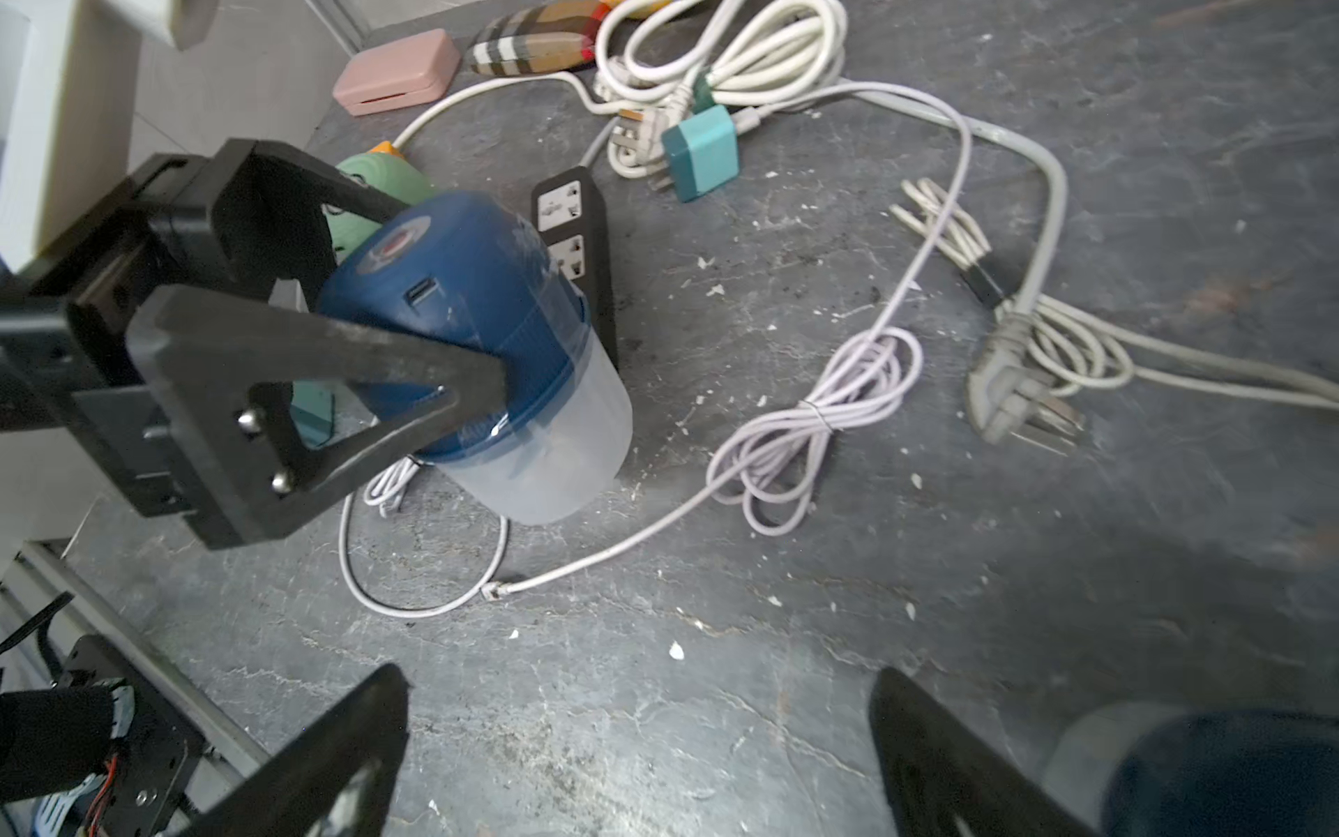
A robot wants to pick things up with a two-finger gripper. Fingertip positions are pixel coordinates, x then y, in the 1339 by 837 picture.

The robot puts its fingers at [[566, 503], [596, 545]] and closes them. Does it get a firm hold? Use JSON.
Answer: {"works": false, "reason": "misses"}

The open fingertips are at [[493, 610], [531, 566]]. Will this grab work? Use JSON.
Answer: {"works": false, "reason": "slips"}

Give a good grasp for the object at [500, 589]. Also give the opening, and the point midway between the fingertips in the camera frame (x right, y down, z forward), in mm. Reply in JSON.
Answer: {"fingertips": [[534, 562], [534, 612]], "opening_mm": 26, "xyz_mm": [-65, 91, 273]}

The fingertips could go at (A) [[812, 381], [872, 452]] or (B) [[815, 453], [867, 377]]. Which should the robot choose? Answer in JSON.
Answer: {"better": "A", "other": "too_narrow"}

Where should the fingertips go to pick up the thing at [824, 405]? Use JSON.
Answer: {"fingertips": [[770, 403], [848, 467]]}

